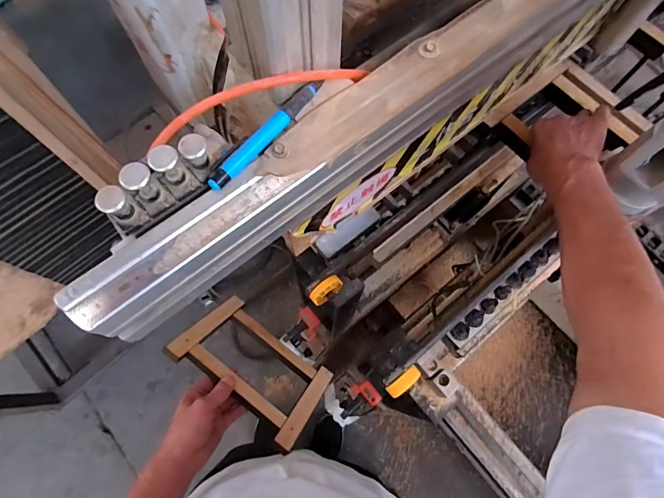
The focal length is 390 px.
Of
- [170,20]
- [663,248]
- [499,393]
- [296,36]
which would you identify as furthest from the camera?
[499,393]

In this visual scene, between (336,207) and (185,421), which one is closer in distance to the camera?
(336,207)

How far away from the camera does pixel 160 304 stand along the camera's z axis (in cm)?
30.6

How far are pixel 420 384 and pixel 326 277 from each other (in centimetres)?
21.3

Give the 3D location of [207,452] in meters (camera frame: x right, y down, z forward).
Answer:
(-0.170, 0.278, 0.528)

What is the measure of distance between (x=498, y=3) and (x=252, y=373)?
138.2 cm

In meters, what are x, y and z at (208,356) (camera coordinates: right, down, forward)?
(-0.193, 0.168, 0.601)

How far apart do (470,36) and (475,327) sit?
0.446 meters

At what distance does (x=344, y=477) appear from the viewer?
0.505 m

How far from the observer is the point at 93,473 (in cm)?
137.7

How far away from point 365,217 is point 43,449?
5.192ft

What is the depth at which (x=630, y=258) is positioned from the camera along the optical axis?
0.317 meters

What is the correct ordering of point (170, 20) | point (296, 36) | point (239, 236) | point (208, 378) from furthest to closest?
point (170, 20) > point (208, 378) > point (239, 236) > point (296, 36)

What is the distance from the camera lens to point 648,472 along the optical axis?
21.8cm

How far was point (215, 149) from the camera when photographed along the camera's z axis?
29.3cm

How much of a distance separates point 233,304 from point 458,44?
55.8cm

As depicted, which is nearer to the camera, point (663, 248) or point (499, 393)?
point (663, 248)

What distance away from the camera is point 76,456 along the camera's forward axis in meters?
1.390

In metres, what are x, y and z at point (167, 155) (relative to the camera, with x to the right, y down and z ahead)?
(-0.108, -0.061, 0.253)

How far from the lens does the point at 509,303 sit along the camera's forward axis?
65.6cm

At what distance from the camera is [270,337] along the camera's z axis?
0.711m

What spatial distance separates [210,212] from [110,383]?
150.7 cm
